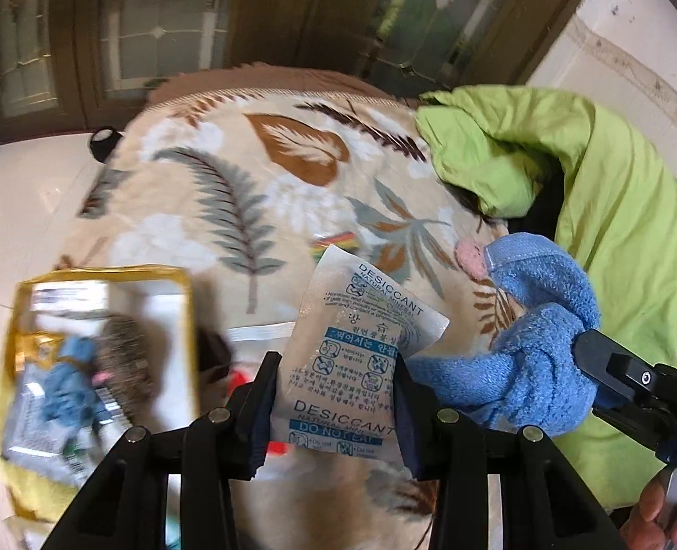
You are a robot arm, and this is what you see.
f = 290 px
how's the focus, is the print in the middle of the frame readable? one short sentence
The larger print in the middle is readable, but the smaller text is soft.

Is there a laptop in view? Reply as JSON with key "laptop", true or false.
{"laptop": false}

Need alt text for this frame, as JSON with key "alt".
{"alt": "Black gripper jaws around a desiccant packet above a leaf-patterned cloth, with a blue towel, green fabric and a box of small items nearby"}

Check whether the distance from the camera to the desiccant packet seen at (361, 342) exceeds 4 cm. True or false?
True.

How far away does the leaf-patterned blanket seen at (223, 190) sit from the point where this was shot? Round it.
28 cm.

